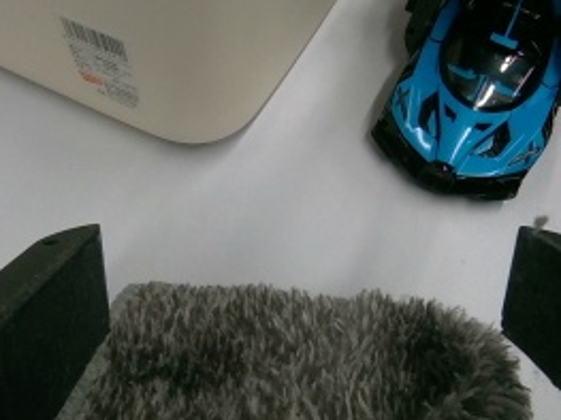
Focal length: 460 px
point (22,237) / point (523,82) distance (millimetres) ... 223
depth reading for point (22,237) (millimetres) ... 184
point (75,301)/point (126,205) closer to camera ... point (75,301)
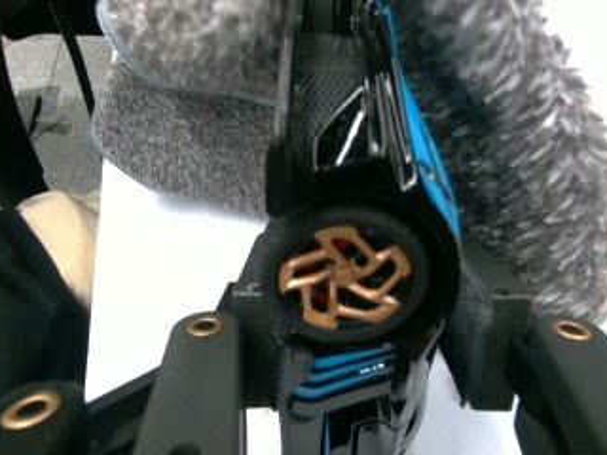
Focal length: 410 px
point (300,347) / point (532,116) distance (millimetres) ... 71
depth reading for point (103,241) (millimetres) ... 211
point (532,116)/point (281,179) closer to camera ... point (281,179)
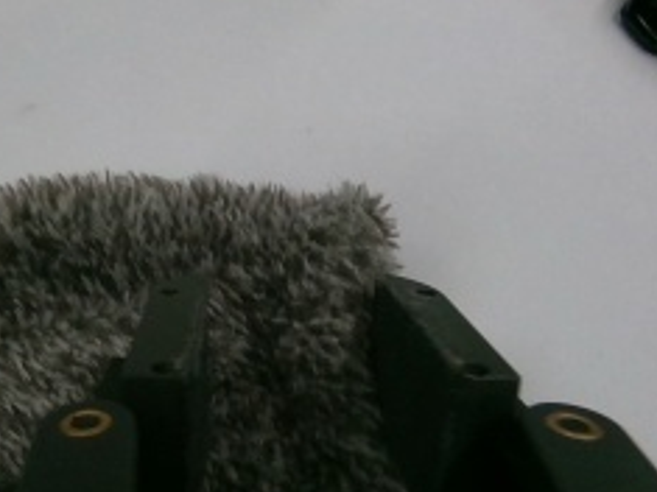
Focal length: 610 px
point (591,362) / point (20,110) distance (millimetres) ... 165
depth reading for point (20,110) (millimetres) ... 172
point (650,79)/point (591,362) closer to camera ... point (591,362)
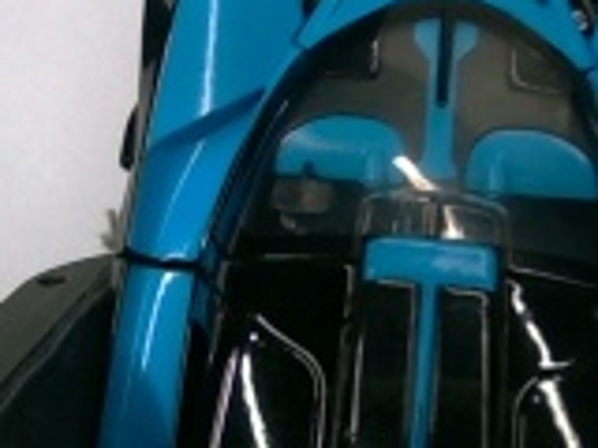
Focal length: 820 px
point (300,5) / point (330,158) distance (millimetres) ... 15
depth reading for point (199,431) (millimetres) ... 73
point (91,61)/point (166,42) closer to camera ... point (166,42)
